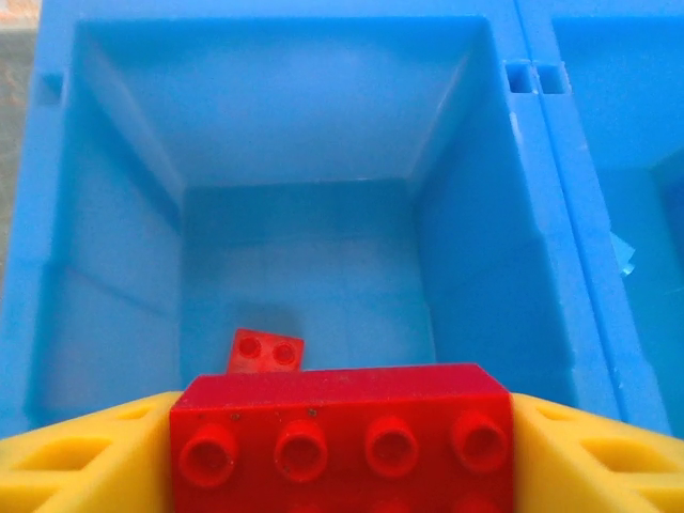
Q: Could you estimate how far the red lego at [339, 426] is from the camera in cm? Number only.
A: 7.4
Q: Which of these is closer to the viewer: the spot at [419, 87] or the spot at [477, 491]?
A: spot at [477, 491]
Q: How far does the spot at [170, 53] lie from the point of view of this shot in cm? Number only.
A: 14.0
